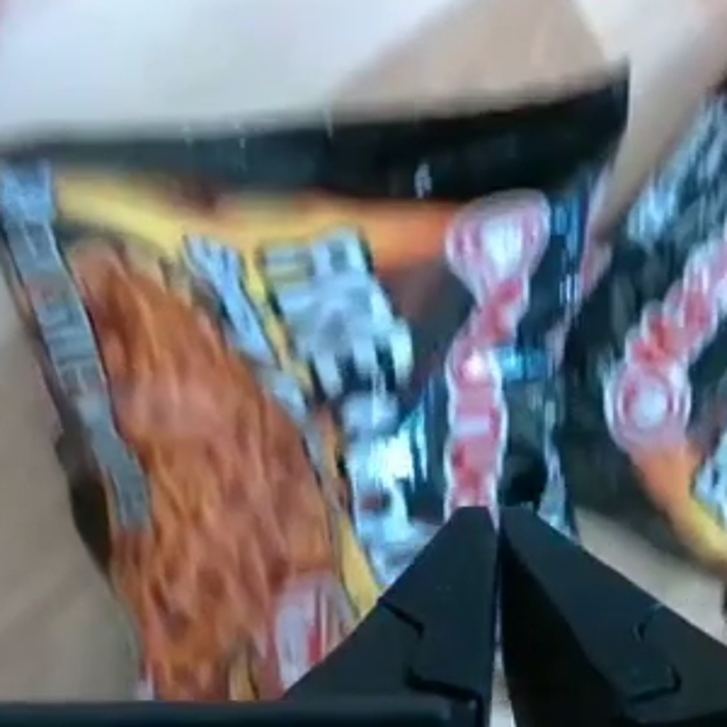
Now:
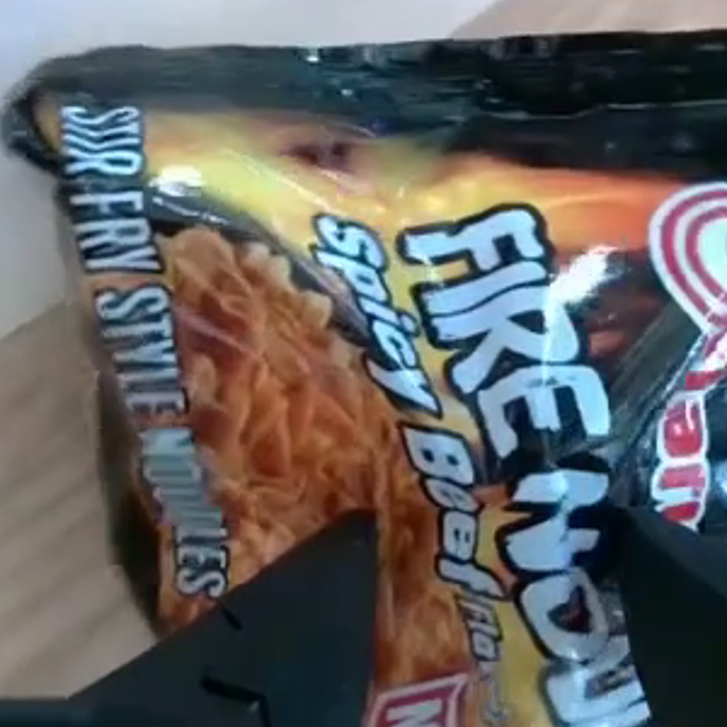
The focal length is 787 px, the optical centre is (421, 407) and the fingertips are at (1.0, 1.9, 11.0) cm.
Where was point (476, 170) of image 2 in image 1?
[312, 204]
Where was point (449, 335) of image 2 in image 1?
[291, 314]
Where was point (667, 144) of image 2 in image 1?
[460, 178]
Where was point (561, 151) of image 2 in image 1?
[377, 188]
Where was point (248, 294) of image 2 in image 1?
[141, 297]
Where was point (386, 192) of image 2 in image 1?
[243, 221]
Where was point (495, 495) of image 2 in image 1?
[328, 425]
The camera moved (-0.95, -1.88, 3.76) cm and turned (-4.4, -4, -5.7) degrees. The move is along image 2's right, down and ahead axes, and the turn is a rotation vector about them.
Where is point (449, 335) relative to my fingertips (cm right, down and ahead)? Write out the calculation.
Same point in image 1: (291, 314)
Lens distortion: small
Without the rotation = (291, 314) rotated by (4.4, 4, 5.7) degrees = (358, 243)
Parallax in y = 243 - 335 = -92 px
Pixels from centre = 243 - 407 = -164 px
Depth = (focal length × move down - pixels from centre × move ahead) / parallax = (787 × (-1.88) - (-164) × 3.76) / (-92) = (-1479.56 - (-616.64)) / (-92) = -862.92 / (-92) = 9.4 cm
Right of the camera = (x - centre x) × depth / focal length = (449 - 421) × 9.4 / 787 = 0.3 cm
Down from the camera = (y - centre y) × depth / focal length = (335 - 407) × 9.4 / 787 = -0.9 cm
Offset = (right, down, depth) - fingertips = (0.3, -0.9, 9.4) - (1.0, 1.9, 11.0) = (-0.7, -2.8, -1.6) cm
Between the fingers? no
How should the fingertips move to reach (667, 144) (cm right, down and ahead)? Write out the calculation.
Same point in image 1: (460, 178)
Lens distortion: small
Without the rotation = (460, 178) rotated by (4.4, 4, 5.7) degrees = (543, 117)
Parallax in x = 543 - 667 = -124 px
Pixels from centre = 543 - 421 = 122 px
Depth = (focal length × move right - pixels from centre × move ahead) / parallax = (787 × (-0.95) - 122 × 3.76) / (-124) = (-747.65 - 458.72) / (-124) = -1206.37 / (-124) = 9.7 cm
Right of the camera = (x - centre x) × depth / focal length = (667 - 421) × 9.7 / 787 = 3.0 cm
Down from the camera = (y - centre y) × depth / focal length = (144 - 407) × 9.7 / 787 = -3.2 cm
Offset = (right, down, depth) - fingertips = (3.0, -3.2, 9.7) - (1.0, 1.9, 11.0) = (2.0, -5.1, -1.3) cm
Between the fingers? no
